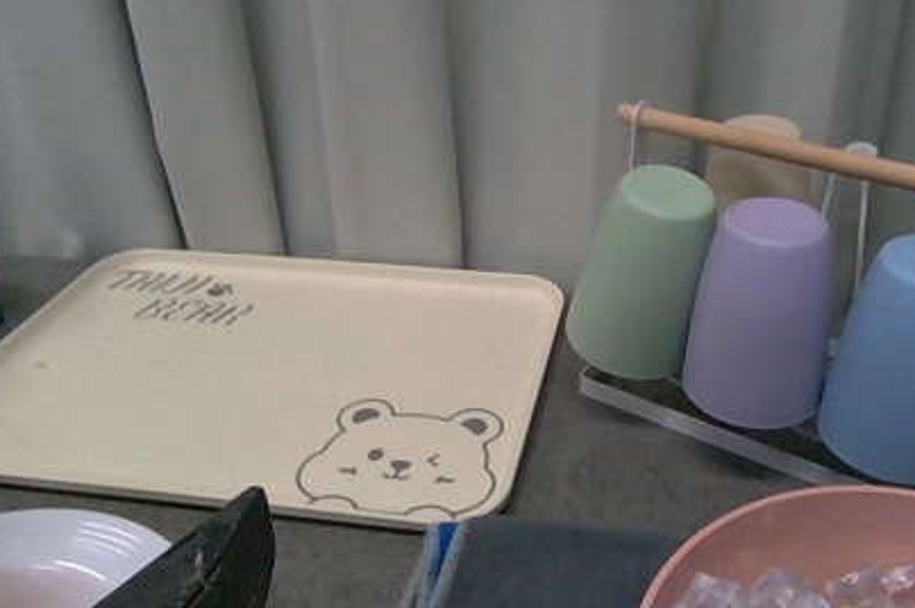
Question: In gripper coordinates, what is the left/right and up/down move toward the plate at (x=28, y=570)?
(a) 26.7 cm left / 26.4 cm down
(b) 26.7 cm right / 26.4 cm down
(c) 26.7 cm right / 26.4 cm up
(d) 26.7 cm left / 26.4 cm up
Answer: a

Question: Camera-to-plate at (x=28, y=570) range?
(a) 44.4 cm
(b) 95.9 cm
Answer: a

